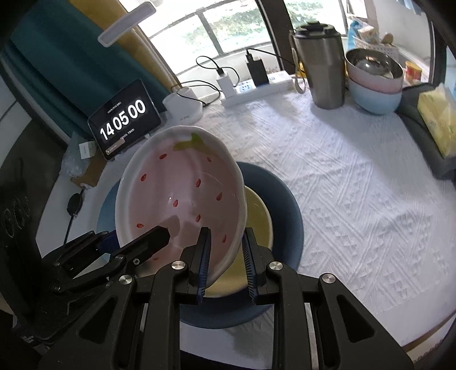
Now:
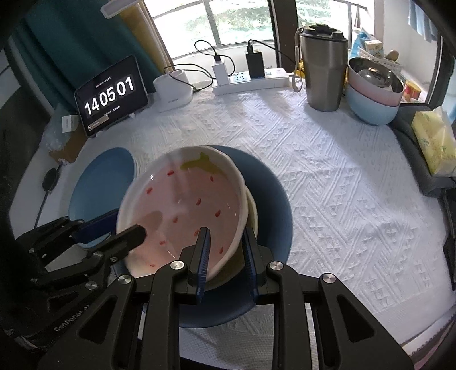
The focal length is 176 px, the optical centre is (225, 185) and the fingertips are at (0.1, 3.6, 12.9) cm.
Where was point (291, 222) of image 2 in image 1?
[301, 228]
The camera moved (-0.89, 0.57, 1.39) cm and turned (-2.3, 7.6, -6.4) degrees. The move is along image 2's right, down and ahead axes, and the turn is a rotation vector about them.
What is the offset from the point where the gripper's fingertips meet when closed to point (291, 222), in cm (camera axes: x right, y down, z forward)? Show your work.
Match in image 1: (301, 228)
Lens distortion: too large to triangulate
Depth by eye ~ 11.7 cm
Right of the camera ~ 4.6 cm
Down from the camera ~ 2.6 cm
From the fingertips = (right, down, depth) - fingertips = (4.6, 2.6, 11.7) - (0.1, 3.6, 12.9) = (4.5, -1.0, -1.2) cm
Would closing now pinch that exact spot? maybe
